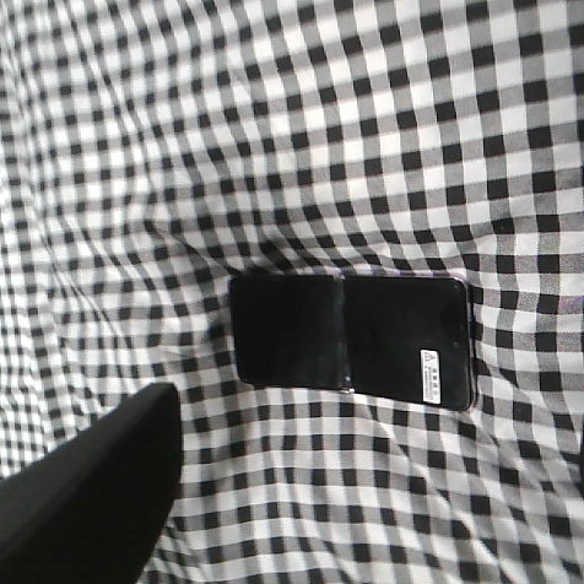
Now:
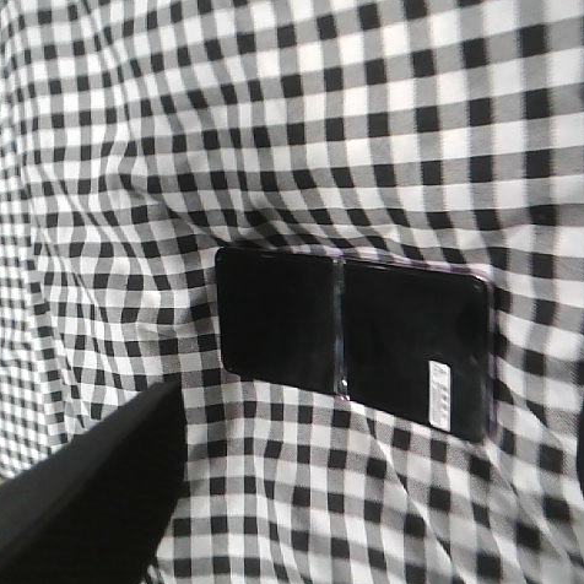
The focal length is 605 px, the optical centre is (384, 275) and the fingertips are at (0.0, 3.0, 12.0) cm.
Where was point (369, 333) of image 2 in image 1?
[368, 334]
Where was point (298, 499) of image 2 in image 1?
[316, 480]
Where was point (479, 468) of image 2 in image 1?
[466, 430]
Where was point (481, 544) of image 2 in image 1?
[473, 488]
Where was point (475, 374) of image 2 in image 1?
[458, 356]
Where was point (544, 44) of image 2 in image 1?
[496, 104]
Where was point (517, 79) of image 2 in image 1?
[478, 129]
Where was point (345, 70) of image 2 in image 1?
[344, 127]
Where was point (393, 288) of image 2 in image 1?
[386, 295]
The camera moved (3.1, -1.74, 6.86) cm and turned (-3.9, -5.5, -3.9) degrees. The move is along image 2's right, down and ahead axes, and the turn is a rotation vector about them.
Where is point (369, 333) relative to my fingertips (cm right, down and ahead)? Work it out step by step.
Same point in image 1: (368, 334)
Lens distortion: small
With the camera's turn undone = (368, 334) rotated by (3.9, 5.5, 3.9) degrees = (423, 293)
Disparity in x = 423 - 369 = 54 px
Pixels from centre = 423 - 384 = 39 px
Depth = (focal length × move right - pixels from centre × move ahead) / disparity = (605 × 3.1 - 39 × 6.86) / 54 = (1875.5 - 267.54) / 54 = 1607.96 / 54 = 29.8 cm
Right of the camera = (x - centre x) × depth / focal length = (369 - 384) × 29.8 / 605 = -0.7 cm
Down from the camera = (y - centre y) × depth / focal length = (333 - 275) × 29.8 / 605 = 2.9 cm
Offset = (right, down, depth) - fingertips = (-0.7, 2.9, 29.8) - (0.0, 3.0, 12.0) = (-0.7, -0.1, 17.8) cm
Is that point where the fingertips would close? no
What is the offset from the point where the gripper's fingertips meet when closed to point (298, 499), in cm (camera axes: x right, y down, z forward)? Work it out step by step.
Same point in image 1: (316, 480)
Lens distortion: small
With the camera's turn undone = (316, 480) rotated by (3.9, 5.5, 3.9) degrees = (363, 431)
Disparity in y = 431 - 499 = -68 px
Pixels from centre = 431 - 275 = 156 px
Depth = (focal length × move down - pixels from centre × move ahead) / disparity = (605 × (-1.74) - 156 × 6.86) / (-68) = (-1052.7 - 1070.16) / (-68) = -2122.86 / (-68) = 31.2 cm
Right of the camera = (x - centre x) × depth / focal length = (298 - 384) × 31.2 / 605 = -4.4 cm
Down from the camera = (y - centre y) × depth / focal length = (499 - 275) × 31.2 / 605 = 11.6 cm
Offset = (right, down, depth) - fingertips = (-4.4, 11.6, 31.2) - (0.0, 3.0, 12.0) = (-4.4, 8.6, 19.2) cm
Is that point where the fingertips would close? no
